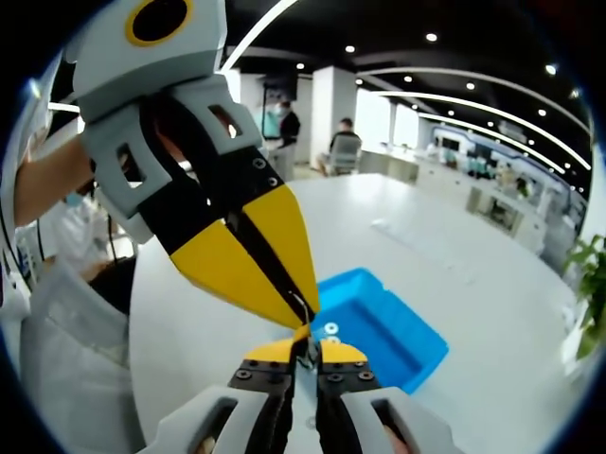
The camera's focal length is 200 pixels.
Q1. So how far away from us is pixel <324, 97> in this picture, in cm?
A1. 286 cm.

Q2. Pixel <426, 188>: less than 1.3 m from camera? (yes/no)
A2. No.

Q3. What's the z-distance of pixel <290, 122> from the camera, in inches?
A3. 75 in.

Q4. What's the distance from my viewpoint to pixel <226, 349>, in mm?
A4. 214 mm.

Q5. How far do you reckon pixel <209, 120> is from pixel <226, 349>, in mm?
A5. 249 mm.

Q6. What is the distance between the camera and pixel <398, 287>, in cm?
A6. 33 cm.

